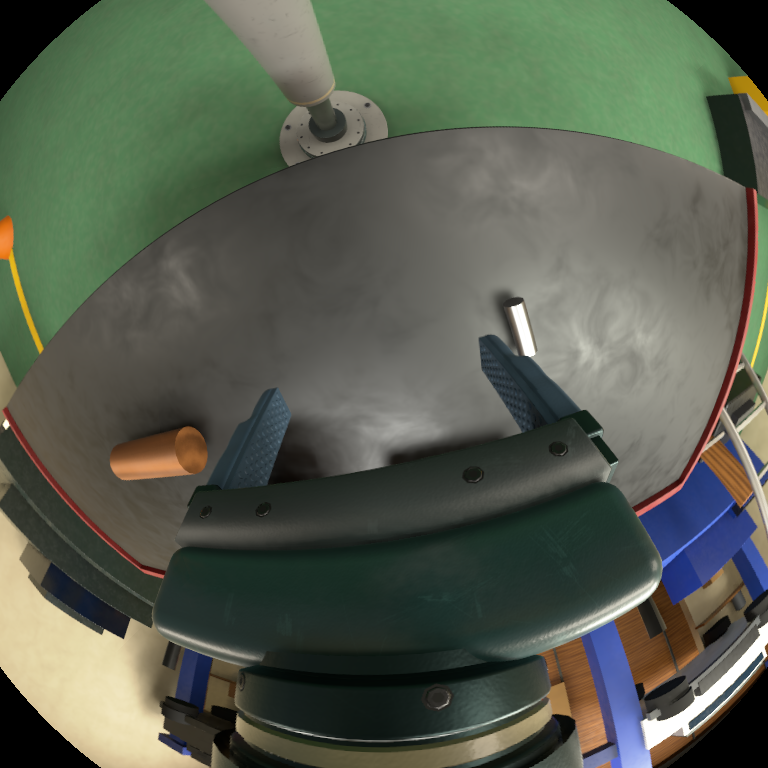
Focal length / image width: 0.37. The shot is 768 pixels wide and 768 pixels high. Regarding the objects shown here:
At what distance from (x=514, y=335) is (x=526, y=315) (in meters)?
0.022

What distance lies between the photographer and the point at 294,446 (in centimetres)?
30.9

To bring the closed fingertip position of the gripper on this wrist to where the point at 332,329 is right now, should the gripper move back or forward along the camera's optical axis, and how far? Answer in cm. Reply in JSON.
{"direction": "forward", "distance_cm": 9.0}

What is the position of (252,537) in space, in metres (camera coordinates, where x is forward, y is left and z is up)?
(0.055, 0.030, -0.035)

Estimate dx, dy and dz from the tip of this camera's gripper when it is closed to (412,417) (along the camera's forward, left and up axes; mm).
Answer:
(140, -32, -38)

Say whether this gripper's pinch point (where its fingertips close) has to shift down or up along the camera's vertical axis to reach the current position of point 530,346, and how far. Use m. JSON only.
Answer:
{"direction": "up", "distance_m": 0.030}

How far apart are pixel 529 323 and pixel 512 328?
0.016 metres

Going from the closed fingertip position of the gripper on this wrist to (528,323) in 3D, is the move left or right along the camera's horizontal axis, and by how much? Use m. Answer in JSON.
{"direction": "right", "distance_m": 0.128}

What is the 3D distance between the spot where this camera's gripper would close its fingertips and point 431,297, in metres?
0.112

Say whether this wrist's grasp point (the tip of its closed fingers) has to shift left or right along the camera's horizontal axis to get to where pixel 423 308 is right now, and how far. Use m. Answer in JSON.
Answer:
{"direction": "right", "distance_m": 0.036}

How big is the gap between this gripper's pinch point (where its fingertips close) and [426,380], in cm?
12.6

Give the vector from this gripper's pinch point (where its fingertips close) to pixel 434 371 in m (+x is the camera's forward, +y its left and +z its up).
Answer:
(0.113, -0.050, 0.008)

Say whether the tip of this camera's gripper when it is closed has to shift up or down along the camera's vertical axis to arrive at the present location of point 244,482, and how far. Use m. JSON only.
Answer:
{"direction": "down", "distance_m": 0.042}

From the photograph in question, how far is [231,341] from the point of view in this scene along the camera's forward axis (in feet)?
0.798

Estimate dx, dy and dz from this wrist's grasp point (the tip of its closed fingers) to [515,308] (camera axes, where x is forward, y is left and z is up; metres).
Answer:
(0.063, -0.112, 0.059)

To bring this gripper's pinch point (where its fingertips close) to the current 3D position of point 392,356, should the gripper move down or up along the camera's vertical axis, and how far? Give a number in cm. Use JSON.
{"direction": "up", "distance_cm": 2.1}

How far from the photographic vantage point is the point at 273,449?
0.430 ft

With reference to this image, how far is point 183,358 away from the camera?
9.79 inches

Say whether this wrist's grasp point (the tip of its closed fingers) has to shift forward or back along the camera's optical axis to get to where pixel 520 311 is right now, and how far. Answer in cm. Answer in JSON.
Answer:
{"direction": "forward", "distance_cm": 6.4}

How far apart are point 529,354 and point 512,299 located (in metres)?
0.052
